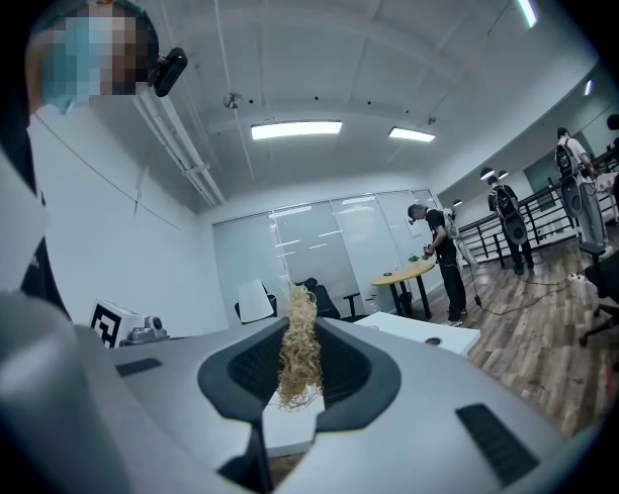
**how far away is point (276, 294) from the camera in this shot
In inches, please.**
I'd say 89.8 inches.

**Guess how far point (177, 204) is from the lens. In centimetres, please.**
176.7 centimetres from the camera.

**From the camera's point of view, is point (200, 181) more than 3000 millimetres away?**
No

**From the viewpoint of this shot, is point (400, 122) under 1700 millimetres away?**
No

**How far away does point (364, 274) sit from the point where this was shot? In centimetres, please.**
It's 255.5 centimetres away.

